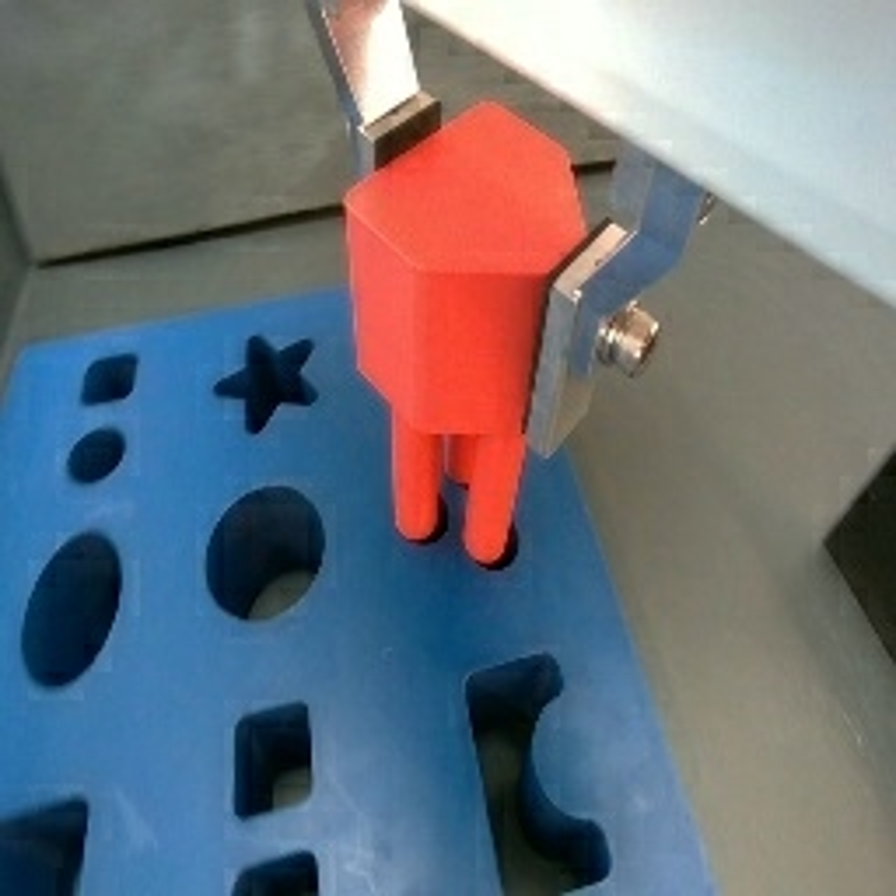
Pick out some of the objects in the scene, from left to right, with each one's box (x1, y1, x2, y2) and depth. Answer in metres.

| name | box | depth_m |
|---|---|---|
| blue shape sorting board | [0, 290, 714, 896] | 0.176 |
| black object | [826, 455, 896, 662] | 0.234 |

